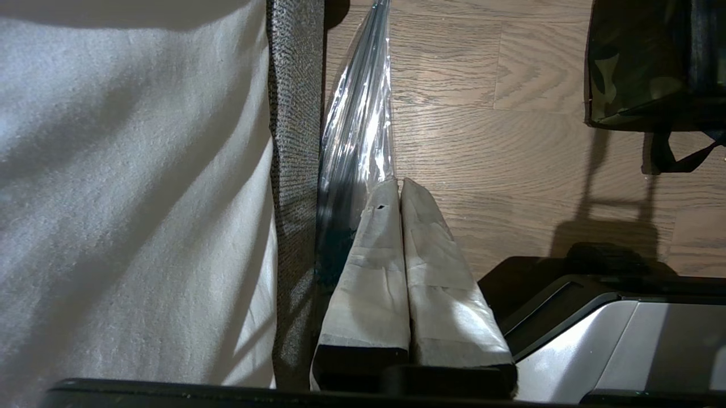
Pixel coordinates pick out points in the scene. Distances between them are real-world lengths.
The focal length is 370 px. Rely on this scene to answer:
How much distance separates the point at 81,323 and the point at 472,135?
1.848 ft

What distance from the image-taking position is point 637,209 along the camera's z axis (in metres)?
0.588

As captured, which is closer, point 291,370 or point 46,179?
point 46,179

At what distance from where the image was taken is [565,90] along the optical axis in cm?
56.7

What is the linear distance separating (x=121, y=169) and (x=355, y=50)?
1.660ft

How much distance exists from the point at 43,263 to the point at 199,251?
82 millimetres

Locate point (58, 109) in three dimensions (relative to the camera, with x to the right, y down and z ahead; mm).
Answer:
(-70, -23, 84)

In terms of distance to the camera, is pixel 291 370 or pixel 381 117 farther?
pixel 381 117

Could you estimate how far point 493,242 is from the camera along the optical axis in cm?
60.2

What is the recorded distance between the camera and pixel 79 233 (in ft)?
0.305

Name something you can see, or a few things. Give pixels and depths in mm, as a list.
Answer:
- bag [646,62]: 426 mm

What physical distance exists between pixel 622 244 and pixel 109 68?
27.84 inches

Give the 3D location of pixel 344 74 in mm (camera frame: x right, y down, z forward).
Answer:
(-29, -207, 562)

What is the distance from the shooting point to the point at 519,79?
1.858ft

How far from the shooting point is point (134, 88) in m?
0.109

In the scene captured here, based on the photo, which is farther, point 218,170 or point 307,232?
point 307,232

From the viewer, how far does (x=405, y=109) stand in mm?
578

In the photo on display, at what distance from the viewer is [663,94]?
417 mm
